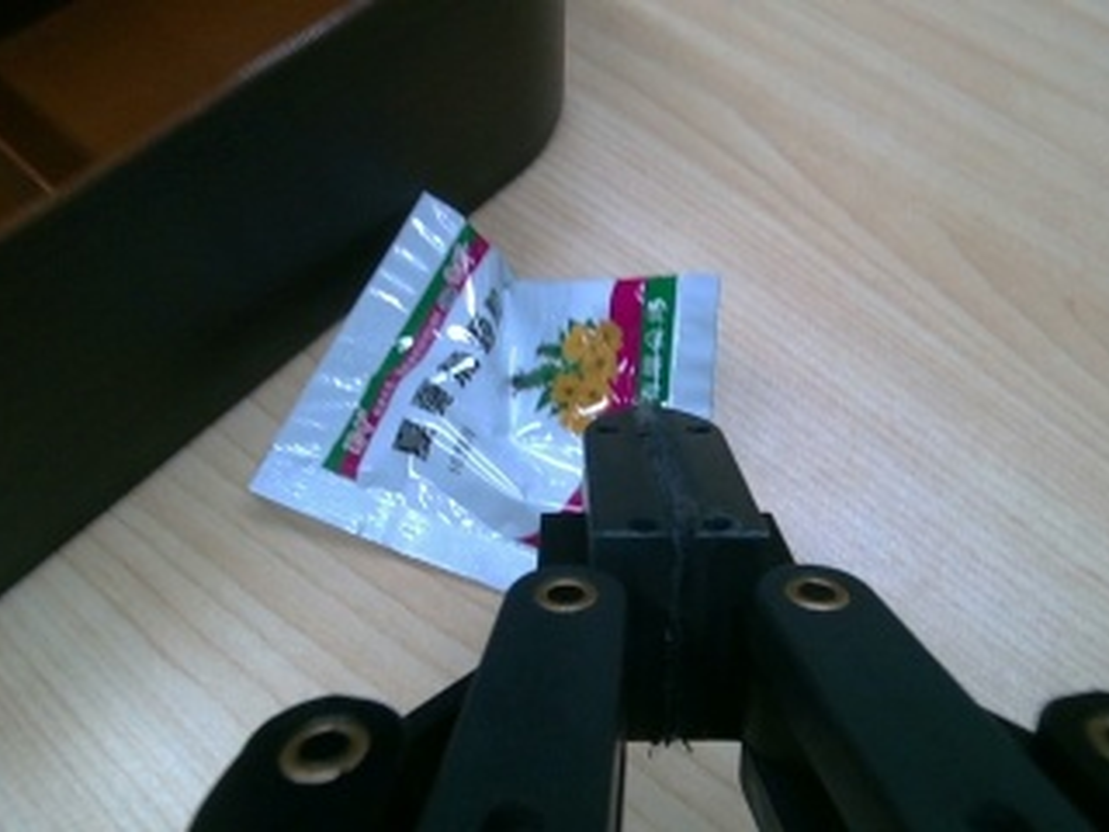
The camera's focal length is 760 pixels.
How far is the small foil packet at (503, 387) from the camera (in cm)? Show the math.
True span ≈ 6.3 cm
Opposite edges: (434, 562), (546, 282)
Span in pixels = sqrt((546 - 434)^2 + (562 - 282)^2) = 302 px
Distance from the camera = focal length * true span / span in pixels = 760 * 6.3 / 302 = 15.9 cm
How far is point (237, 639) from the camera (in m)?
0.137
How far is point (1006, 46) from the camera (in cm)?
21.4
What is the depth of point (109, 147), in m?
0.180
